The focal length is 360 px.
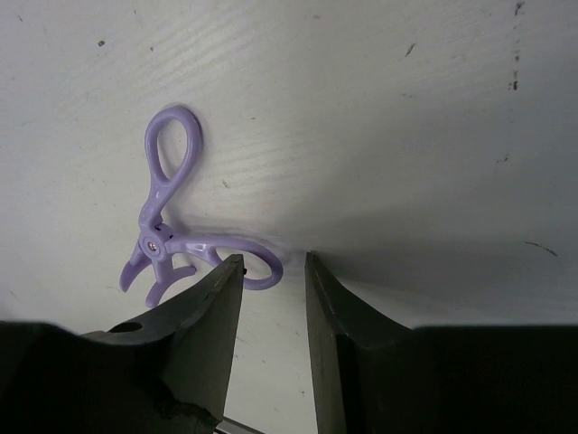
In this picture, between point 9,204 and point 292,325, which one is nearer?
point 292,325

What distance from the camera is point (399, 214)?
0.116 m

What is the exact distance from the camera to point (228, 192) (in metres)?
0.151

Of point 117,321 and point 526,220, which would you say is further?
point 117,321

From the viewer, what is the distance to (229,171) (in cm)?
14.4

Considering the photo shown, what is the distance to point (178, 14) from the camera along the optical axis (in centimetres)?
11.5

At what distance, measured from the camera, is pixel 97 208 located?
222mm

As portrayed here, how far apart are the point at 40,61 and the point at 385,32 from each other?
165mm

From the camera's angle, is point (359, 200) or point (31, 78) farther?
point (31, 78)

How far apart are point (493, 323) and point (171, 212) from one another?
0.151m

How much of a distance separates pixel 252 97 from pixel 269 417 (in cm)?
25.3

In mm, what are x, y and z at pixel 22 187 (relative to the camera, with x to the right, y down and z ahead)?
(-203, -26, 266)

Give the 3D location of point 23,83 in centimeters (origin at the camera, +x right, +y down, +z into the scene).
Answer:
(-13.9, -7.3, 18.4)

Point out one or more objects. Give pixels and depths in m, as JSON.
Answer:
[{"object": "purple curler", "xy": [167, 231], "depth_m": 0.173}]

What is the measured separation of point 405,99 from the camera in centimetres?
9.5

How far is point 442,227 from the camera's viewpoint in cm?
11.1

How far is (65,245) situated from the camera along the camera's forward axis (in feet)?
0.951

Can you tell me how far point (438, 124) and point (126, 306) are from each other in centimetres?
28.6
